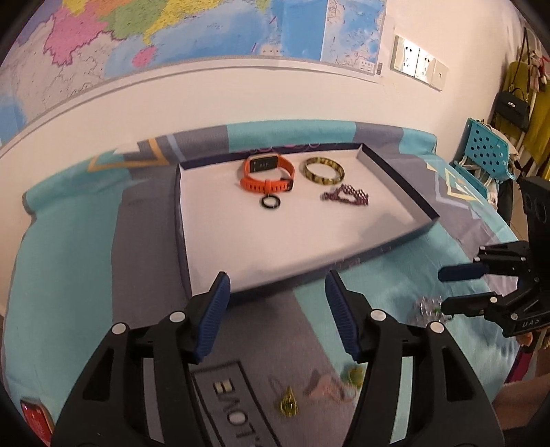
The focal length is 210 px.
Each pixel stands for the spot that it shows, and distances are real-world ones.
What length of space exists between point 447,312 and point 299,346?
0.129m

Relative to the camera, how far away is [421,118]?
1.439ft

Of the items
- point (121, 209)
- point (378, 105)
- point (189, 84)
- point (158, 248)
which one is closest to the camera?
point (158, 248)

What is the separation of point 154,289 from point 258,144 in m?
0.263

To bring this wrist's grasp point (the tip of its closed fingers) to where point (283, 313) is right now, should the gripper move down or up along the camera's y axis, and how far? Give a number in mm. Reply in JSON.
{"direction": "down", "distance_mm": 40}

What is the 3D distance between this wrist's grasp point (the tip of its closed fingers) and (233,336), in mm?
64

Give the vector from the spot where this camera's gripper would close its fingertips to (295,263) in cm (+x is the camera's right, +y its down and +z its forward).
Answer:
(1.7, 0.4, 6.2)

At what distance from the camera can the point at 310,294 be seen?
0.174 meters

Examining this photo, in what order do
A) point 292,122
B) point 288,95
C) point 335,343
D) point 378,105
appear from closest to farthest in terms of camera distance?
1. point 335,343
2. point 288,95
3. point 292,122
4. point 378,105

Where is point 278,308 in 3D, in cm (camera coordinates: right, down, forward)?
(0.1, 7.1, 16.3)

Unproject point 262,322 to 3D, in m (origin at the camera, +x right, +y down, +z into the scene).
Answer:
(-0.011, 0.080, 0.153)

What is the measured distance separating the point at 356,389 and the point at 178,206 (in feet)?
0.749

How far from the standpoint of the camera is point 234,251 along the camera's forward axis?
0.639 ft

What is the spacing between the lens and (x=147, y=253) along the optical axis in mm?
182

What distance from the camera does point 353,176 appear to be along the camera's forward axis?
0.302 metres

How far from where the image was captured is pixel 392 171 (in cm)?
28.4

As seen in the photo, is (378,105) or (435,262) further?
(378,105)

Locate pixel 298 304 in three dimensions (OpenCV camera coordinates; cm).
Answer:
(1.8, 6.9, 16.7)

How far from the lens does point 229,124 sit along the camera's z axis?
0.991 feet

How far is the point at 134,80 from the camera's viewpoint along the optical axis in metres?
0.197

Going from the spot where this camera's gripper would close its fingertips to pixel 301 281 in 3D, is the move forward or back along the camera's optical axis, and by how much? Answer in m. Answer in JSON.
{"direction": "forward", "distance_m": 0.035}

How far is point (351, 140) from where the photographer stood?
39.0 cm

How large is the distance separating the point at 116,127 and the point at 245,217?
0.253m

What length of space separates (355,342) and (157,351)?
7.2 cm

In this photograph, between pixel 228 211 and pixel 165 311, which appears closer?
pixel 165 311

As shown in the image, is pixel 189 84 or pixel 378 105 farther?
pixel 378 105
